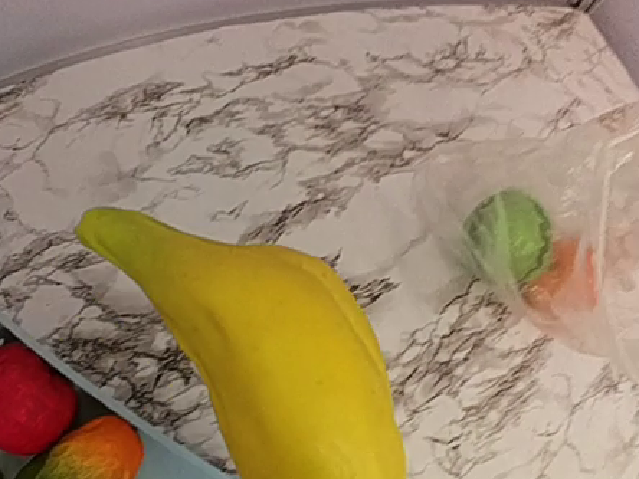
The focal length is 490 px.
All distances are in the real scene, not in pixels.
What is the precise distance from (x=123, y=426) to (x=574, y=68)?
700 millimetres

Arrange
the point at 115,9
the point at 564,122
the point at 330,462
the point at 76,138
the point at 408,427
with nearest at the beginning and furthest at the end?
the point at 330,462
the point at 408,427
the point at 76,138
the point at 115,9
the point at 564,122

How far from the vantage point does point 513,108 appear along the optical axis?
0.536 metres

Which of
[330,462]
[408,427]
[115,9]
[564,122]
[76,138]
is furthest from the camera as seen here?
[564,122]

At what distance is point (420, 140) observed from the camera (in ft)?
1.578

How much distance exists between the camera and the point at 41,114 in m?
0.403

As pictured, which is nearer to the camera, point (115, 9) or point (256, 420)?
point (256, 420)

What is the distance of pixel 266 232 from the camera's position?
0.407 meters

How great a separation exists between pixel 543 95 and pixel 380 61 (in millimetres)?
223

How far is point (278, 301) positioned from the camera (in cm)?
8.1

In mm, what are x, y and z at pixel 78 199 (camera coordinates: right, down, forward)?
(-206, -37, 381)

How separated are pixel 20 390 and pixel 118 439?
0.072 metres

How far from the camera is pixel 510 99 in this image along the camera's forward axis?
1.771 ft

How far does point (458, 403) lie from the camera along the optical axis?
15.20 inches

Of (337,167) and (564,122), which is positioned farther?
(564,122)

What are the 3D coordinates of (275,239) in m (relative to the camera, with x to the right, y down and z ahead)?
(-0.037, 0.000, 0.406)

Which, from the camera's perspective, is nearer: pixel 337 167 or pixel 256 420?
pixel 256 420

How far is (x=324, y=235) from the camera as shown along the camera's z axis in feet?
1.369

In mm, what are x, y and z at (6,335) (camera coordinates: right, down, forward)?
(-232, 67, 303)

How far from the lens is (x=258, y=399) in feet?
0.242

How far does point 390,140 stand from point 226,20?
0.732ft

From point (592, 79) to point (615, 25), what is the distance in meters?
0.180

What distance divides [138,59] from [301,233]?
247 millimetres
